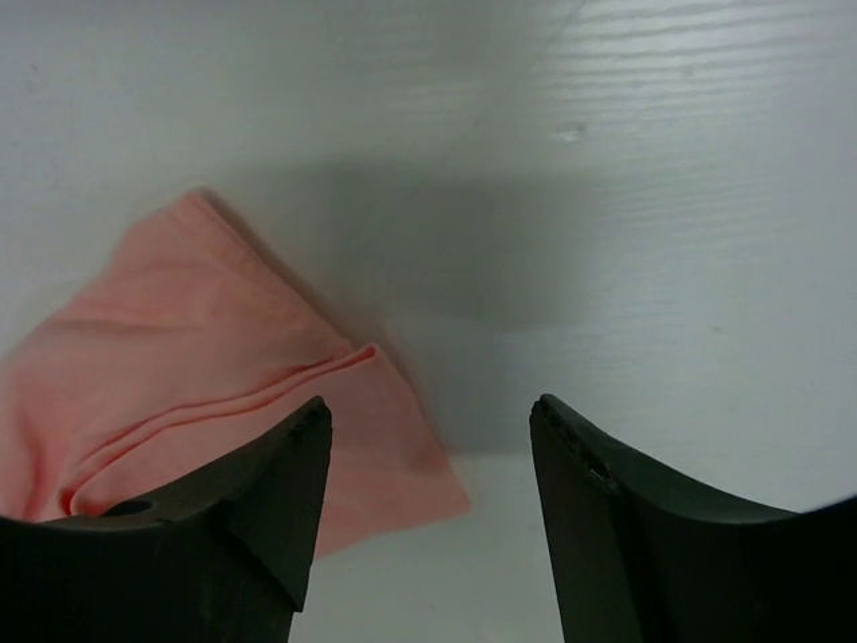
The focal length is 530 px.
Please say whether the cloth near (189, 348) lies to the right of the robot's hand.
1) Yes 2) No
2)
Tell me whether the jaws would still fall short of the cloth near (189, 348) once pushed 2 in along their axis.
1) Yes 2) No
2)
